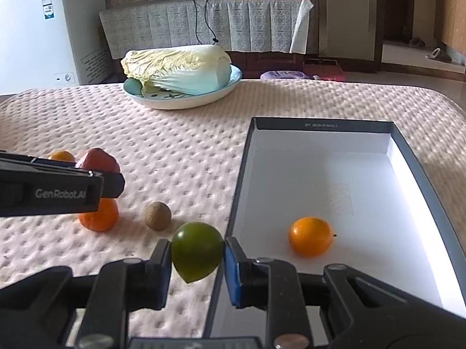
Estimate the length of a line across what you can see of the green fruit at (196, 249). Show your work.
Real span ≈ 2.4 cm
Opposite edges: (180, 226), (212, 272)
Span in the image = √((212 - 180)² + (272 - 226)²) = 56 px
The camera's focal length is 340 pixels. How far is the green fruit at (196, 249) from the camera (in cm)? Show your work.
Depth = focal length · real span / span in the image = 340 · 2.4 / 56 = 14.6 cm
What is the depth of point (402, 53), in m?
2.37
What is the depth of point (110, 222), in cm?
29.8
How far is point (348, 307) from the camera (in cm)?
6.6
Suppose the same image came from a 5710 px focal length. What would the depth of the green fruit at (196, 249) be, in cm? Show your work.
Depth = focal length · real span / span in the image = 5710 · 2.4 / 56 = 244.7 cm
